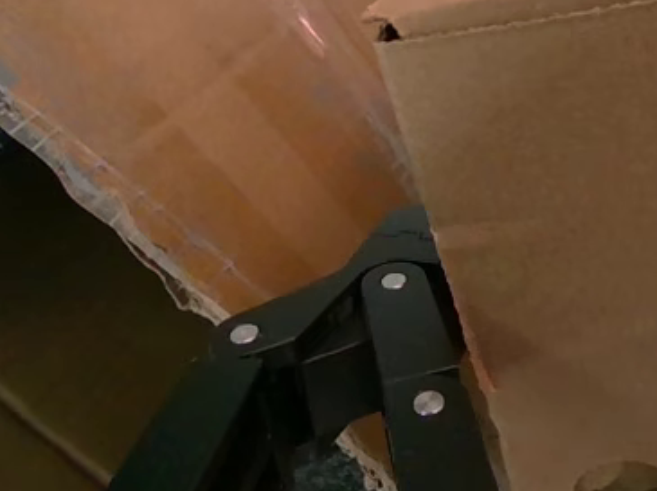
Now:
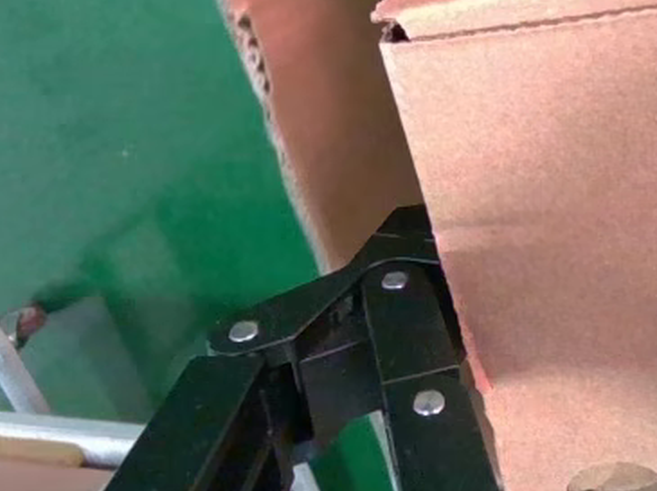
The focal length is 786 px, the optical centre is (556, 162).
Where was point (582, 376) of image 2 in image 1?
moved
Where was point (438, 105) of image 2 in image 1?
moved
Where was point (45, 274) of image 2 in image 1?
out of view
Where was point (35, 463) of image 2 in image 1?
out of view
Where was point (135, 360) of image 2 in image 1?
out of view
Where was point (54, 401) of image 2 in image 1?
out of view
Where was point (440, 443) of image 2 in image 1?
on the gripper
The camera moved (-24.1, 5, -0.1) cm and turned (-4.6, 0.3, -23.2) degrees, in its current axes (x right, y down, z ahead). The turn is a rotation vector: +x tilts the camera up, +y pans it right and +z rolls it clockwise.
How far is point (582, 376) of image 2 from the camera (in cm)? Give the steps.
Match in image 1: it moved, so can't triangulate
Estimated depth ≈ 13.2 cm
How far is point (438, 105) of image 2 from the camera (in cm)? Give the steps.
Match in image 1: it moved, so can't triangulate
Estimated depth ≈ 11.1 cm
